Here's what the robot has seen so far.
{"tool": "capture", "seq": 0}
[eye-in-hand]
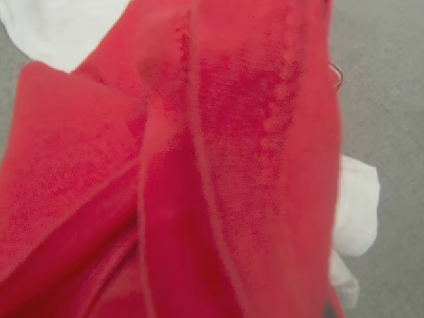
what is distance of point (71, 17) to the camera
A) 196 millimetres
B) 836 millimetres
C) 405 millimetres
A
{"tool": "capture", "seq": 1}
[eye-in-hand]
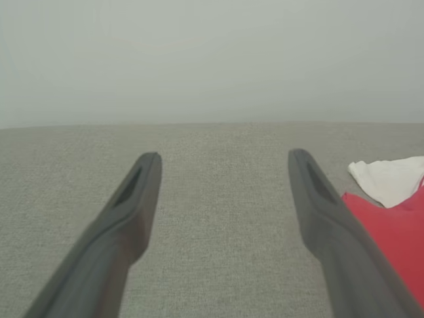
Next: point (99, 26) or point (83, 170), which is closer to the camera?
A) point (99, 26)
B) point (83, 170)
B
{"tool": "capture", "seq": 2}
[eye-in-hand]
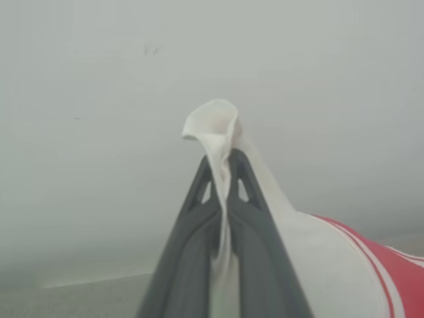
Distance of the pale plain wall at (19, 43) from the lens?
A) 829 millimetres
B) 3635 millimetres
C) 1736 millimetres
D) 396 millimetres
D
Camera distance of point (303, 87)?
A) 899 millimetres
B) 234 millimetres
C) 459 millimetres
C
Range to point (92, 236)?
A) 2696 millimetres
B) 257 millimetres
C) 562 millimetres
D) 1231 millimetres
C
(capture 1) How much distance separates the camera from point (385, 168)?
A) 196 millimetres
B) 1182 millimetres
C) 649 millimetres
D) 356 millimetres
D
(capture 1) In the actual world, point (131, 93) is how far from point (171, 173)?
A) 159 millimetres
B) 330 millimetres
B
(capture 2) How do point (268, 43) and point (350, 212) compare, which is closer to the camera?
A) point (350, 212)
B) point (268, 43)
B
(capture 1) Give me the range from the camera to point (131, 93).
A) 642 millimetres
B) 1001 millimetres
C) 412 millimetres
A
